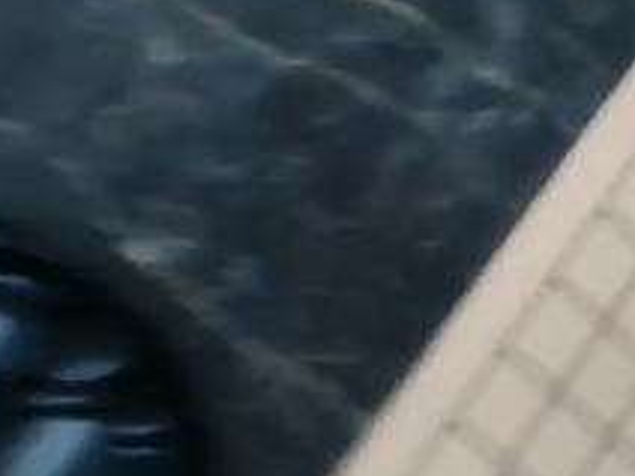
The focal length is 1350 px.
Question: I'd like the distance from the camera to pixel 411,471. (in centimetres) Round it.
Answer: around 35 cm

Question: What is the depth value of pixel 450,223 in centimetres? Round it.
Answer: around 36 cm

Question: What's the z-distance of pixel 450,351 from the camera in centimetres? Round it.
Answer: around 36 cm

Question: How far apart, point to point, are pixel 58,351 and pixel 531,324 in centimetres? Round it.
Answer: around 13 cm

